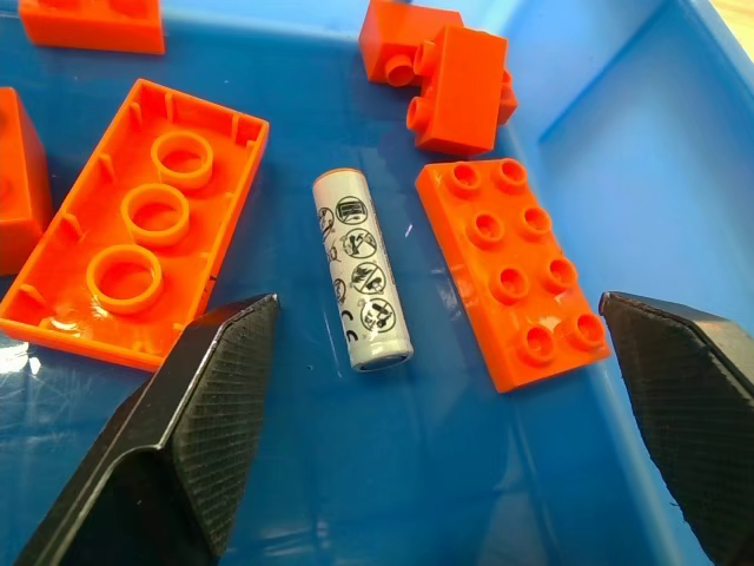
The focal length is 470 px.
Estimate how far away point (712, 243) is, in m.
0.102
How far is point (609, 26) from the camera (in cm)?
12.4
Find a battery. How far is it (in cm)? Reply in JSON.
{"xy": [375, 330], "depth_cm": 9.8}
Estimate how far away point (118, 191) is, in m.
0.096
